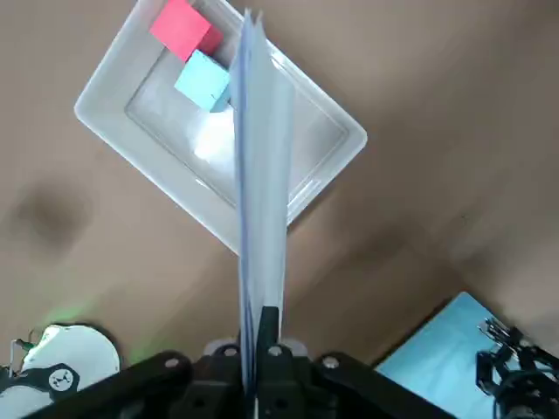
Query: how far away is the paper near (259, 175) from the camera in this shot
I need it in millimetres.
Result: about 128 mm
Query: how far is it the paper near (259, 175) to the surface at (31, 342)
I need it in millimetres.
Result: about 831 mm
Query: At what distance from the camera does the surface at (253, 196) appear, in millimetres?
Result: about 121 mm
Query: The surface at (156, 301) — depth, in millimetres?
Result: about 643 mm
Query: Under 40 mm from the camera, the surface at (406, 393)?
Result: no
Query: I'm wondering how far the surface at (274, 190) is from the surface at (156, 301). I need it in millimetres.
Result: about 568 mm
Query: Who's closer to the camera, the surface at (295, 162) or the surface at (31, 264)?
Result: the surface at (295, 162)
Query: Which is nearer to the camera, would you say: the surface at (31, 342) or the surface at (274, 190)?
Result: the surface at (274, 190)
